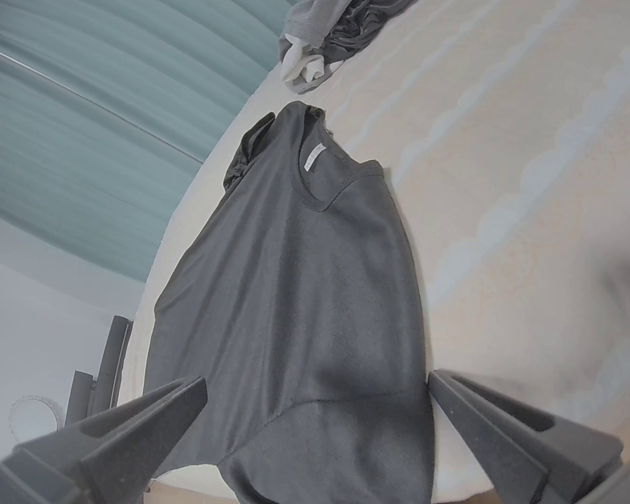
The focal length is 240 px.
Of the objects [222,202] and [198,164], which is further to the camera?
[198,164]

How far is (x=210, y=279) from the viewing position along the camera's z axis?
32.4cm

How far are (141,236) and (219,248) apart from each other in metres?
2.18

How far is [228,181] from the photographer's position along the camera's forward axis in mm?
432

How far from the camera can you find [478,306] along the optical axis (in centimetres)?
8.8

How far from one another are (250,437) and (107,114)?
201.4cm

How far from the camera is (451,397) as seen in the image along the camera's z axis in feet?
0.23

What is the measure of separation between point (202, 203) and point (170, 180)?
131.0 cm

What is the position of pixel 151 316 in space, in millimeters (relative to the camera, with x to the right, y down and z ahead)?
(-514, 200, 661)

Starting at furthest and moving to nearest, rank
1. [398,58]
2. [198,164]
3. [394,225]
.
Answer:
[198,164] > [398,58] > [394,225]

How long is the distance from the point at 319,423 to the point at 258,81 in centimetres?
173.4

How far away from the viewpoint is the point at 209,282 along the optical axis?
0.32 m

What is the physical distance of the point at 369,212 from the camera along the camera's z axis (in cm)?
15.0

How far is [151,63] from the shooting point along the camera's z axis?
108.3 cm

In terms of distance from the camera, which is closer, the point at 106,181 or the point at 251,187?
the point at 251,187

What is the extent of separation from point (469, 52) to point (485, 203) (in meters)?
0.15

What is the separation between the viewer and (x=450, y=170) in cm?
12.3

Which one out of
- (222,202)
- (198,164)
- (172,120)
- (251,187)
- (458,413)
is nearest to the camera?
(458,413)

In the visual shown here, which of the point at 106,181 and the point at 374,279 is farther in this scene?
the point at 106,181

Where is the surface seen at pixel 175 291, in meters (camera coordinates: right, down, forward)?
(-0.290, 0.082, 0.460)

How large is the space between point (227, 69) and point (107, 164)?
113.7 centimetres

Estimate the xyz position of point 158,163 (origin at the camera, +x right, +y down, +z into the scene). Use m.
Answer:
(-1.147, -0.657, 1.544)

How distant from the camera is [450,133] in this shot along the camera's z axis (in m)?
0.13
